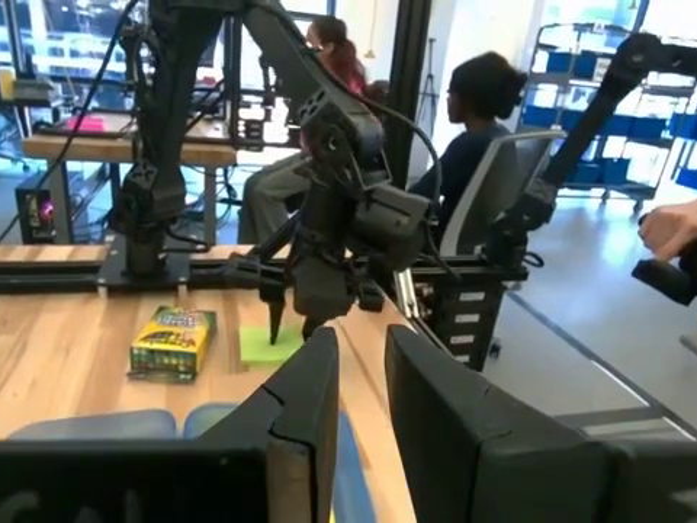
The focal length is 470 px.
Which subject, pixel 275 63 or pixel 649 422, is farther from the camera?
pixel 649 422

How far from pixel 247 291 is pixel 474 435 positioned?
0.67 meters

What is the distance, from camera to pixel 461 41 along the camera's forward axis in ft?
12.53

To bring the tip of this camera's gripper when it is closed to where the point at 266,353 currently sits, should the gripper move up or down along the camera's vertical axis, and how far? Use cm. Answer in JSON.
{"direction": "down", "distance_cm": 9.0}

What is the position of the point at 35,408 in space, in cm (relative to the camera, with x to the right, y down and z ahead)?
(-29.6, 14.0, 42.2)

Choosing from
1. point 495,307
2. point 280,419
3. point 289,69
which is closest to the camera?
point 280,419

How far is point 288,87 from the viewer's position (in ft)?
1.59

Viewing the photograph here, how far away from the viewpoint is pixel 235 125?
80.42 inches

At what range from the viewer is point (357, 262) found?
0.51 metres

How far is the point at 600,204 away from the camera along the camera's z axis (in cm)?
549.7

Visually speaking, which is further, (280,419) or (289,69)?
(289,69)

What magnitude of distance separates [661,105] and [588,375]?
3.98m

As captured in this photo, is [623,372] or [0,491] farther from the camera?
[623,372]

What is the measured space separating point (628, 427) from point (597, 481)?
2348mm

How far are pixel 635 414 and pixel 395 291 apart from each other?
1.86 metres

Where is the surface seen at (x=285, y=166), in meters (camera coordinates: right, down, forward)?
(-0.288, -0.429, 2.114)

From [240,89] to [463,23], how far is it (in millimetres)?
2559

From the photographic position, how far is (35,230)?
215.7 centimetres

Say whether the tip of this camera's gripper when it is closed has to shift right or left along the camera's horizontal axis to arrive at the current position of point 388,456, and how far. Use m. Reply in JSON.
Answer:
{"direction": "right", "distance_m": 0.033}

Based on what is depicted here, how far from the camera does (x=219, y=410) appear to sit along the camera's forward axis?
406 millimetres

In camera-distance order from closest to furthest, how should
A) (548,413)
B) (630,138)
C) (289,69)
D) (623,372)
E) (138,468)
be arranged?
(138,468) → (289,69) → (548,413) → (623,372) → (630,138)

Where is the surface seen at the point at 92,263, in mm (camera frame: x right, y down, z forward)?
(-389, 3, 687)

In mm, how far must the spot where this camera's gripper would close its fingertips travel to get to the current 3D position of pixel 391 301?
634

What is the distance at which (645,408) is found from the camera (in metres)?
2.13

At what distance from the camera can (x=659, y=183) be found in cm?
522.1

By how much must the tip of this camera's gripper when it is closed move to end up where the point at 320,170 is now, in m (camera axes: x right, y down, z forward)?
(-0.032, -0.113, 0.372)

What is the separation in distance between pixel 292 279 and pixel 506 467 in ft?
1.52
